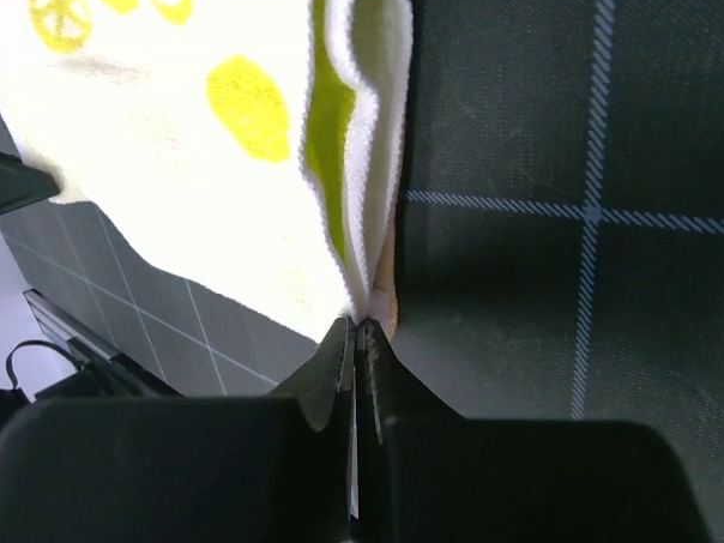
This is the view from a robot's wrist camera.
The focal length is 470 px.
Compared with the spot at (160, 300), the spot at (58, 370) is farther from the lens by 45 cm.
Comparing the spot at (291, 35) with the spot at (276, 338), the object at greater depth is the spot at (276, 338).
The straight-line distance between the spot at (525, 541) and the spot at (291, 35) is 11 cm.
Checking the spot at (185, 192) against the spot at (637, 345), the one with less depth is the spot at (637, 345).
